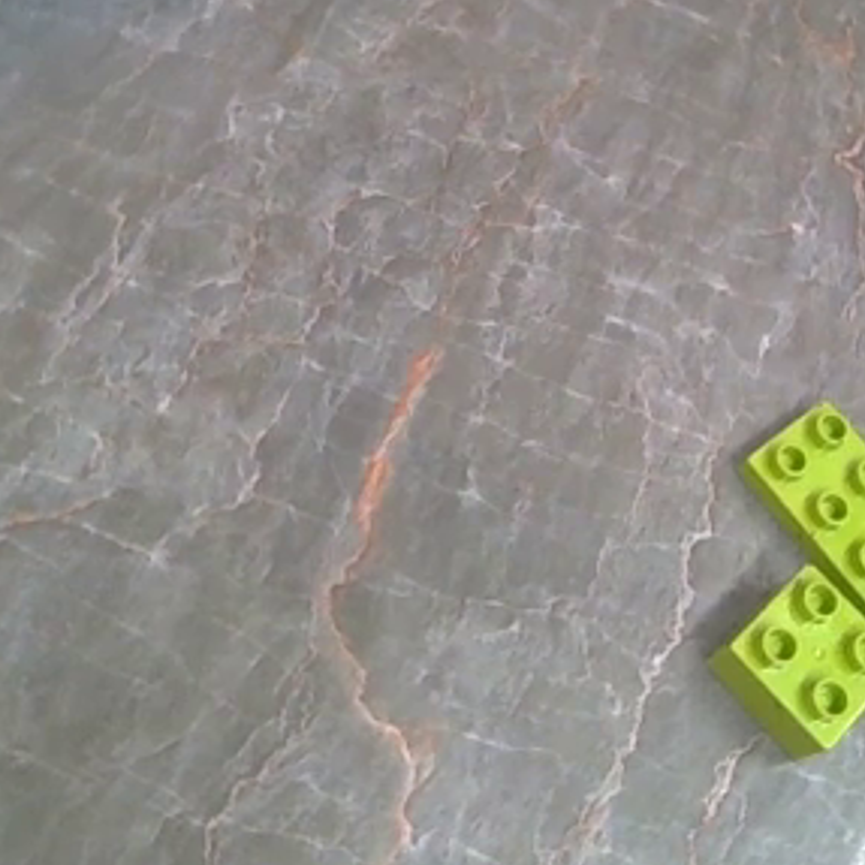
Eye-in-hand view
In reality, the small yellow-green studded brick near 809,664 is 36mm wide.
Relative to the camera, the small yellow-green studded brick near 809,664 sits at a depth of 279mm.
